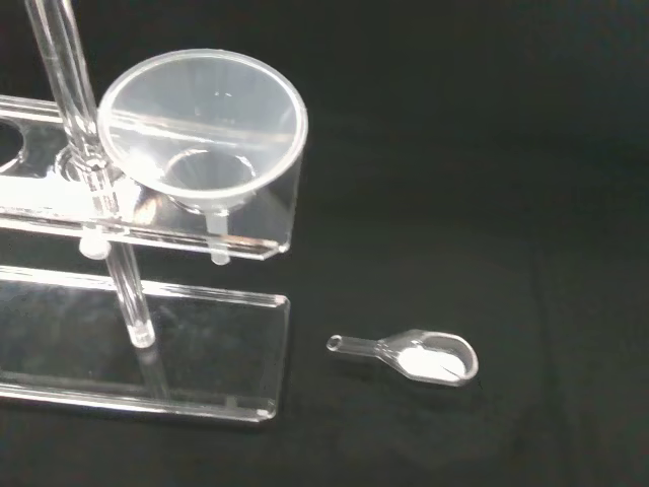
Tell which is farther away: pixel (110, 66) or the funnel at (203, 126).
Pixel (110, 66).

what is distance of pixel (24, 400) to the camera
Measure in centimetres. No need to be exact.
41 cm.

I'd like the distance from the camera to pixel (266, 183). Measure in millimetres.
256 mm.

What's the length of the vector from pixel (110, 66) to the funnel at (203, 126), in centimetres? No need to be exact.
38 cm.

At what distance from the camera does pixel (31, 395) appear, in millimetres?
411 mm.

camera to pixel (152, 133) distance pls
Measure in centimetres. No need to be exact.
30 cm.

